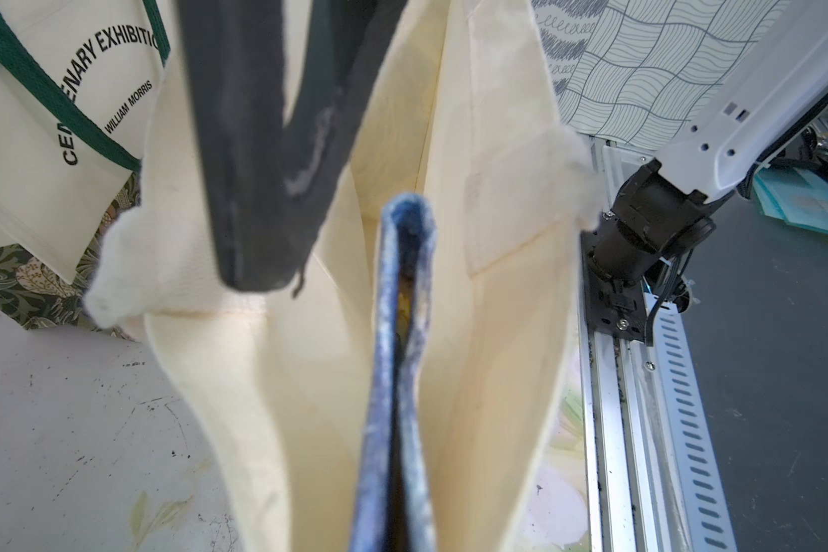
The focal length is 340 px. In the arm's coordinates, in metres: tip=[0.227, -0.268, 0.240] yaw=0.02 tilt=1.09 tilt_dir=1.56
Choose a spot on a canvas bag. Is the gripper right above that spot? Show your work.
Canvas bag: pixel (16, 182)
Spot straight below the gripper: (371, 529)
Offset right in the picture ≈ -0.246 m
Offset up in the picture ≈ 0.173 m
Picture right, in the arm's axes = (cos(yaw), sin(yaw)) = (cos(0.02), sin(0.02)) = (1.000, 0.020)
Picture up, in the arm's axes = (-sin(yaw), cos(yaw)) = (-0.020, 1.000)
Move = offset right × picture right + offset up × picture up = -0.246 × (1.000, 0.020) + 0.173 × (-0.020, 1.000) = (-0.249, 0.168) m
New position = tip + move = (0.227, -0.268) + (-0.249, 0.168) = (-0.022, -0.100) m
Distance to move = √((-0.249)² + 0.168²) = 0.300 m
Lined up (within 0.02 m)? 0.300 ≥ 0.02, so no
